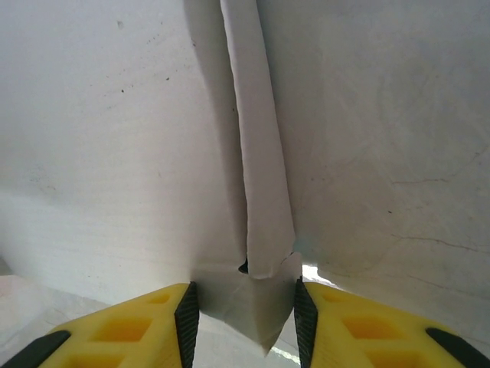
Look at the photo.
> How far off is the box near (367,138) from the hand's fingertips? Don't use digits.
six centimetres
